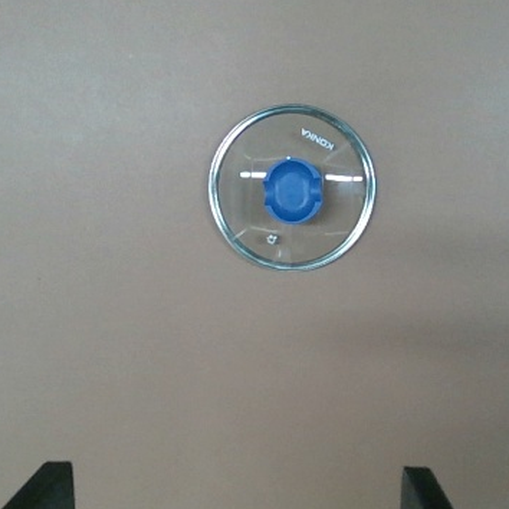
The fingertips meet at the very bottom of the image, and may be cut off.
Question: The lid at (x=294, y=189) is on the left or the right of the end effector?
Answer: right

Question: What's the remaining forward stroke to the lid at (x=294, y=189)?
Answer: 378 mm

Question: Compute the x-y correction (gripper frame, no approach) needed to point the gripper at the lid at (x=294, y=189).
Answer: right: 29 mm, then up: 124 mm

